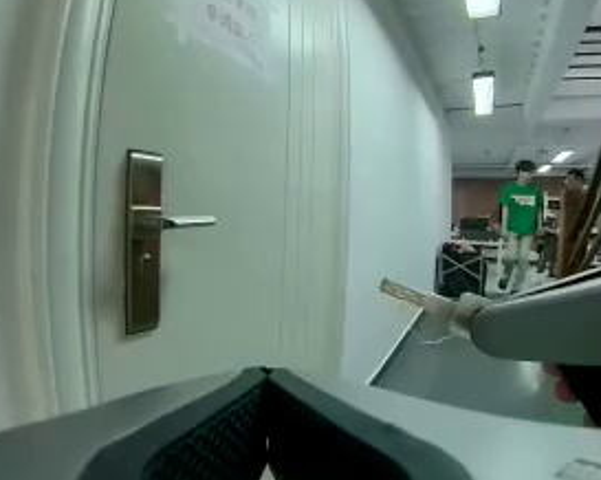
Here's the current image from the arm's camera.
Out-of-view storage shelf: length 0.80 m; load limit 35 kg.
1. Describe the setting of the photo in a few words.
An indoor workspace beside a door
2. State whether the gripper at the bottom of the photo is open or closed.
The gripper looks closed, with its two jaws meeting at the front.
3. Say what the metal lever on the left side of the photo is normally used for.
Opening and closing a door
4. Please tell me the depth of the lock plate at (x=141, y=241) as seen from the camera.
53 cm
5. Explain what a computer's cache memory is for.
Cache memory keeps frequently used data close to the processor so it can be accessed faster.
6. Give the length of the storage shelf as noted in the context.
The storage shelf is 0.80 m long.
